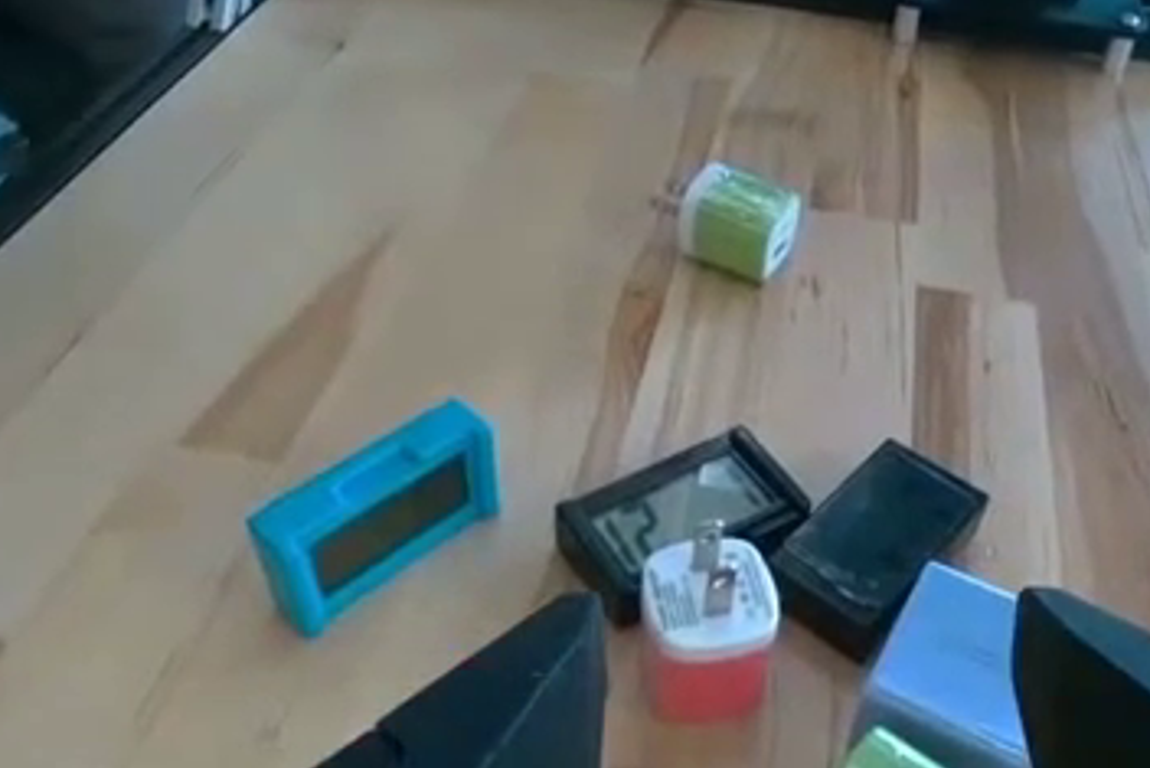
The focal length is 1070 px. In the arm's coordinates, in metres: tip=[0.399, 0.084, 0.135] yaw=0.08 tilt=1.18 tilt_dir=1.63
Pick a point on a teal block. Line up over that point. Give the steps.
Teal block: at (377, 514)
Going straight down, the gripper lands: below the picture
Offset right in the picture ≈ -0.093 m
Offset up in the picture ≈ 0.115 m
Picture right, in the arm's axes = (cos(yaw), sin(yaw)) = (cos(0.08), sin(0.08)) = (0.997, 0.080)
Picture up, in the arm's axes = (-sin(yaw), cos(yaw)) = (-0.080, 0.997)
Move = offset right * picture right + offset up * picture up = -0.093 * (0.997, 0.080) + 0.115 * (-0.080, 0.997) = (-0.102, 0.107) m
Target = tip + move = (0.399, 0.084) + (-0.102, 0.107) = (0.297, 0.191) m
Length of the move = sqrt((-0.102)^2 + 0.107^2) = 0.148 m
Lined up already (within 0.02 m)? 0.148 >= 0.02, so no
